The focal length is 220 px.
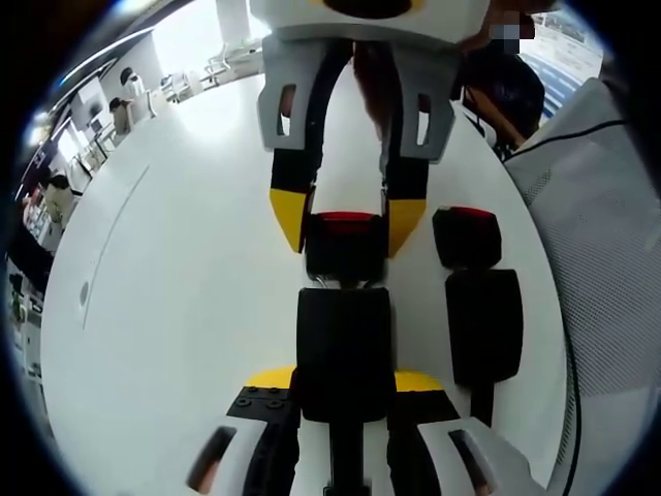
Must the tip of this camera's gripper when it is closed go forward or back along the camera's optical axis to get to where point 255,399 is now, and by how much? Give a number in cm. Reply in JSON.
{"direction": "back", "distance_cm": 4.4}

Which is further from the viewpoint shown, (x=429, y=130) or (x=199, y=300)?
(x=199, y=300)

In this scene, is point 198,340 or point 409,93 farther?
point 198,340

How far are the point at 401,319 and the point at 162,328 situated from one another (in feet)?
0.592

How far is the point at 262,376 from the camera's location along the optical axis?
3.50 inches

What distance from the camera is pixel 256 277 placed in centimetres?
14.6

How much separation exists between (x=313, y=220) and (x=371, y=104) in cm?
8.5

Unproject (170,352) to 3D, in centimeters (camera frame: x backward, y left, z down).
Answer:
(-11.7, 12.7, 6.7)

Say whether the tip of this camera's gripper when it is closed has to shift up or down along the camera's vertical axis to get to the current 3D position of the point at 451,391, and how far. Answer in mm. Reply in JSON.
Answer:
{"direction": "down", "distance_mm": 25}

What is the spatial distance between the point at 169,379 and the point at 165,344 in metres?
0.028

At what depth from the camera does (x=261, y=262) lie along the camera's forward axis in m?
0.150

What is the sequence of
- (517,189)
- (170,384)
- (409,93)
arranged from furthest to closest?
1. (517,189)
2. (170,384)
3. (409,93)

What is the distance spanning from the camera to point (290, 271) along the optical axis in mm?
148

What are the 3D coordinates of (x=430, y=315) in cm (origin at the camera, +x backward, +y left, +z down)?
(-13.4, -5.9, 3.5)

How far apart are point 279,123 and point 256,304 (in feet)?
0.364

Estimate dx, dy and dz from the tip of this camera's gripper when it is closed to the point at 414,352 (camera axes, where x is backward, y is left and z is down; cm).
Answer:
(-0.8, -4.3, -0.2)

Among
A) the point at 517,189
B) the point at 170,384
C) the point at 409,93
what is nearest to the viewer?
the point at 409,93

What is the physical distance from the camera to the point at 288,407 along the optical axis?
6.9 cm

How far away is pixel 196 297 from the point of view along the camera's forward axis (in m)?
0.138

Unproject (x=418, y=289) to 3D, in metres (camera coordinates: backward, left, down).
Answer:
(-0.142, -0.053, 0.018)

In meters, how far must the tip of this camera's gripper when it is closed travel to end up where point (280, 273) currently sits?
0.075

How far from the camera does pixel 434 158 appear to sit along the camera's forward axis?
99 millimetres

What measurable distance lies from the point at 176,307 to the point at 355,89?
16.00 inches

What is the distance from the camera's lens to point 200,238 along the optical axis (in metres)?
0.161

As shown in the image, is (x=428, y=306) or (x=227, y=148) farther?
(x=227, y=148)

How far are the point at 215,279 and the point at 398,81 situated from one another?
0.565 feet

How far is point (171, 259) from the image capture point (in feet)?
0.499
